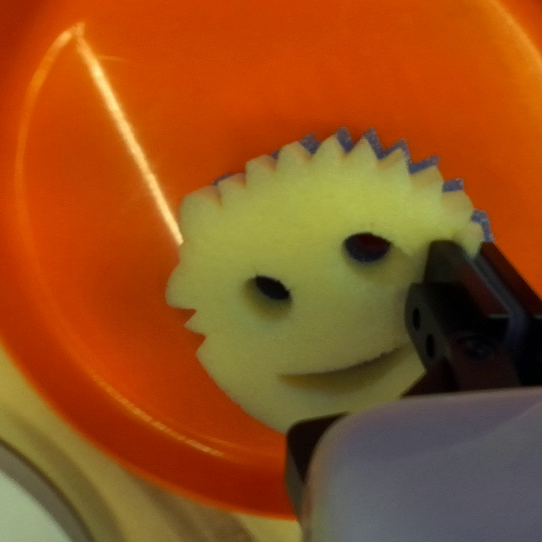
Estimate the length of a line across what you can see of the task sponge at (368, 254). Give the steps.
Real size ≈ 9.6 cm
Opposite edges: (199, 348), (469, 199)
Size in pixels = √((469 - 199)² + (348 - 199)²) = 308 px
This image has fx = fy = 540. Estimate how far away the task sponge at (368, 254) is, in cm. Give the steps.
Depth = focal length × real size / size in pixels = 540 × 9.6 / 308 = 16.8 cm
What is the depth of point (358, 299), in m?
0.161
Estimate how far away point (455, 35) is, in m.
0.173
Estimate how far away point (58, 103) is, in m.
0.202
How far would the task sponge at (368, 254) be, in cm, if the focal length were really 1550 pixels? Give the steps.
Depth = focal length × real size / size in pixels = 1550 × 9.6 / 308 = 48.3 cm
